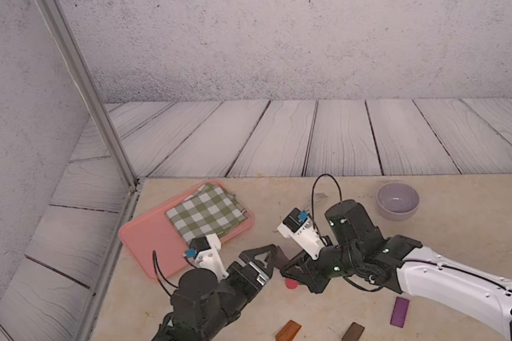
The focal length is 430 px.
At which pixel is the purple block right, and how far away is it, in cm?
(401, 306), 95.9 cm
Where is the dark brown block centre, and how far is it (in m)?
(354, 331), 0.929 m
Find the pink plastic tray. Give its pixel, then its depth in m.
(153, 238), 1.135 m
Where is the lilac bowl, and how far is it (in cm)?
(398, 202), 113.7 cm
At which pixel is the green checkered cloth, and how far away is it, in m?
(210, 208), 1.156 m
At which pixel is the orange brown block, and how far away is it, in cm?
(286, 336), 91.1 cm
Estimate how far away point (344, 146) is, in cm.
119.3
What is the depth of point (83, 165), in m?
1.035
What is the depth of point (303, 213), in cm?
74.2
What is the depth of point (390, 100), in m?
1.085
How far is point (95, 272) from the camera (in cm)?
108.7
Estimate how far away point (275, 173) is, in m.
1.263
